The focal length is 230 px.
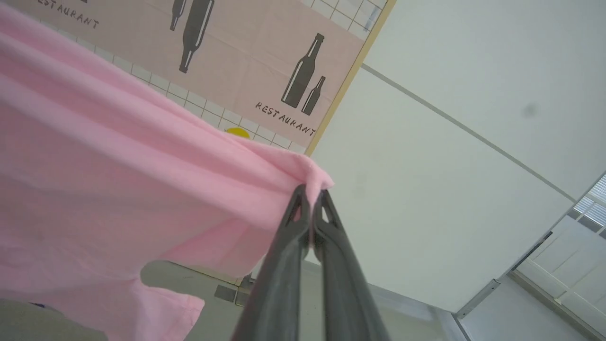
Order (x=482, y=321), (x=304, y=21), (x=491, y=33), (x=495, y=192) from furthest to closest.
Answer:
(x=482, y=321) → (x=495, y=192) → (x=491, y=33) → (x=304, y=21)

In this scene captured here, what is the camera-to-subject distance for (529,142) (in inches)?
33.45

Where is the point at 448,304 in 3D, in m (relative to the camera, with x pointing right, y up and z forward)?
(0.756, -0.704, 1.193)

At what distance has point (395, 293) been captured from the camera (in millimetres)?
1145

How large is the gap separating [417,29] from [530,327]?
210.4 centimetres

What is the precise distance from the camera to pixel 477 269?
1100 millimetres

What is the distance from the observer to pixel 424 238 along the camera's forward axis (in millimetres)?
1013

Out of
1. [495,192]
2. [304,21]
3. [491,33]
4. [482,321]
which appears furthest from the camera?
[482,321]

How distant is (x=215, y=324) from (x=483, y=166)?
43.64 inches

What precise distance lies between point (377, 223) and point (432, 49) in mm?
658

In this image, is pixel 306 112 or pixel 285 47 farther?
pixel 306 112

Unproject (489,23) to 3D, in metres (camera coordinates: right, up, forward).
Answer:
(0.565, 0.443, 0.682)

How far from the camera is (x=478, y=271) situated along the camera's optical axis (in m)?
1.105

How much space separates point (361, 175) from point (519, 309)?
6.225 ft

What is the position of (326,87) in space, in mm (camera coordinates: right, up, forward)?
(62, 213, 609)

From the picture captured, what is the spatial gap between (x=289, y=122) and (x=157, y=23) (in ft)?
1.269

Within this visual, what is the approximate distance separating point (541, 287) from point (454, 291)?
5.924 ft

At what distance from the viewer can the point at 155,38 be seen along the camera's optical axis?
548mm

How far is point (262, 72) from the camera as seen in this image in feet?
1.929

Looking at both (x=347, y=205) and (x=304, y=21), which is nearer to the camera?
(x=304, y=21)

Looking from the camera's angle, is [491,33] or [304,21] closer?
[304,21]

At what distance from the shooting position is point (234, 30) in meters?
0.549

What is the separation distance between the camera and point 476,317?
4.483 feet
